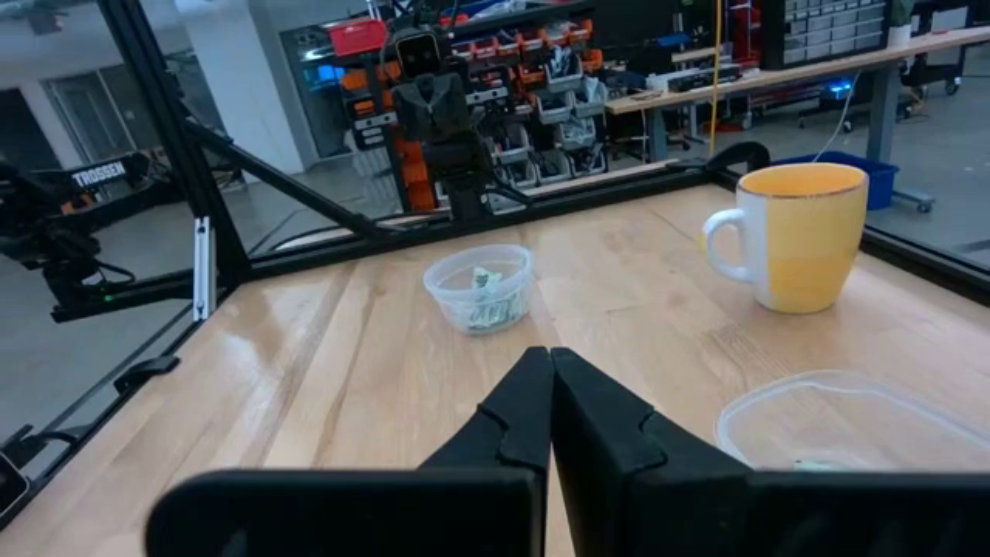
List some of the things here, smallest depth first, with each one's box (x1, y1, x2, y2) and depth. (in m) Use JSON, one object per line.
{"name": "clear plastic lid", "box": [715, 370, 990, 472], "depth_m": 0.302}
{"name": "yellow and white mug", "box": [704, 162, 869, 314], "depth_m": 0.358}
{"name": "clear plastic container", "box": [424, 244, 534, 334], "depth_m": 0.446}
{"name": "blue plastic bin", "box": [773, 152, 900, 210], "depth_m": 2.403}

